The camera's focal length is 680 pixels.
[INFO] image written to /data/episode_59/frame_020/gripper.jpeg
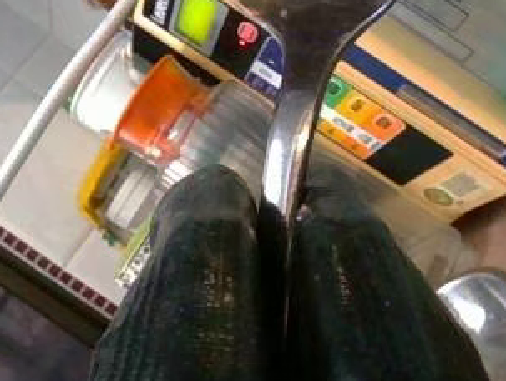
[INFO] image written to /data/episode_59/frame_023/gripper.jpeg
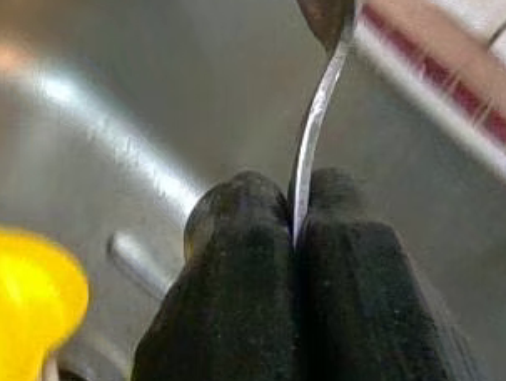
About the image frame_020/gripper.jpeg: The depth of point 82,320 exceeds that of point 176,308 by 97.2 centimetres.
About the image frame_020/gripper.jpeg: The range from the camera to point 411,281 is 6.9 centimetres.
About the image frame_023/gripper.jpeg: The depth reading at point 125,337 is 31.4 centimetres.
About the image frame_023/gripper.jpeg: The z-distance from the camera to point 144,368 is 6.3 centimetres.
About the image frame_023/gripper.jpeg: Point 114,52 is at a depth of 35.7 centimetres.
